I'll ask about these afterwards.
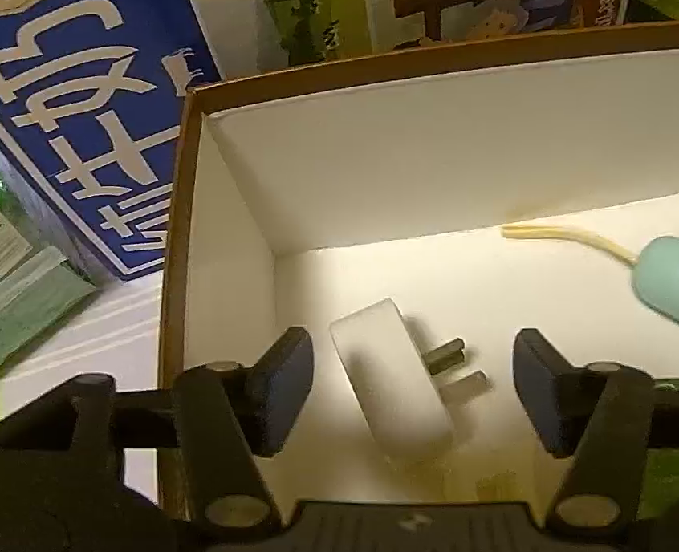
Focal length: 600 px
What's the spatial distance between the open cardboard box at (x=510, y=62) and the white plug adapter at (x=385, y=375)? about 11.7 centimeters
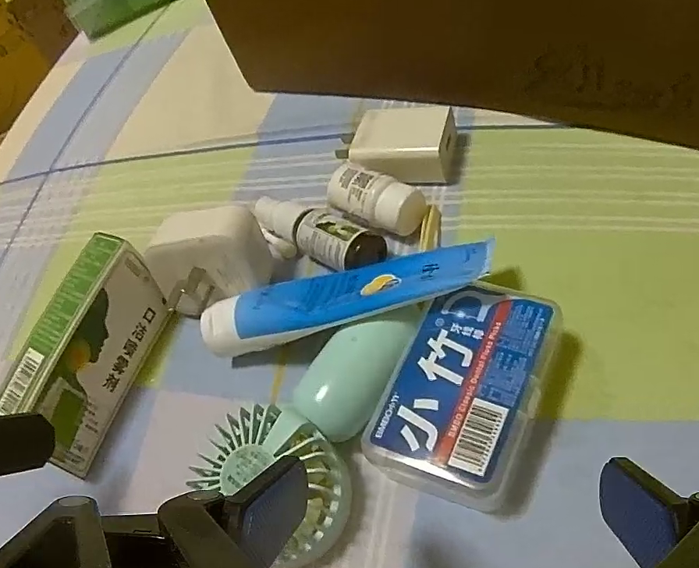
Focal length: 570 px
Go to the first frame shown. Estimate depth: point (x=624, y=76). about 19.4 centimeters
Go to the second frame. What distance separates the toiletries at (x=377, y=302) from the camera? about 23.5 centimeters
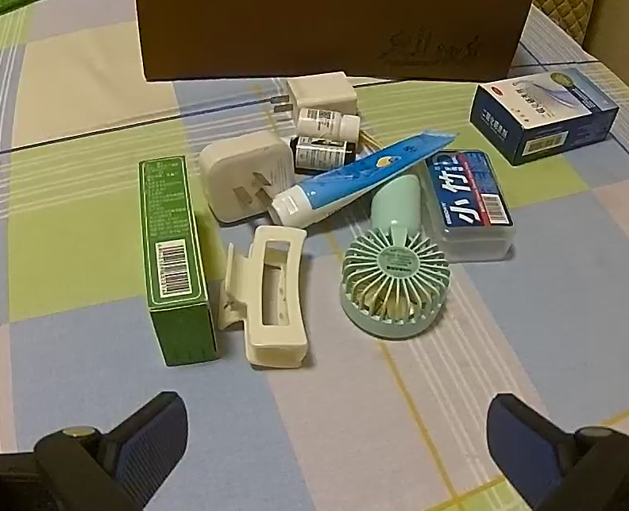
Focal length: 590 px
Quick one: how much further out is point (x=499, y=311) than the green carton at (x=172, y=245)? about 5.3 centimeters
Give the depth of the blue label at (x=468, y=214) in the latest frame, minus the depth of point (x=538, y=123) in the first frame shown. 15.9 centimeters
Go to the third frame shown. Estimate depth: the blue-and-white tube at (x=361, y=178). about 38.8 centimeters
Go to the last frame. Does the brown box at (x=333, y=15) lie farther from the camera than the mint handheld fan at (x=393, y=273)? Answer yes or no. yes
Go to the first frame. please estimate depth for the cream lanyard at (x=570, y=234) about 26.8 centimeters
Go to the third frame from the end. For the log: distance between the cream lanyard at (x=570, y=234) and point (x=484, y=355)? about 7.2 centimeters
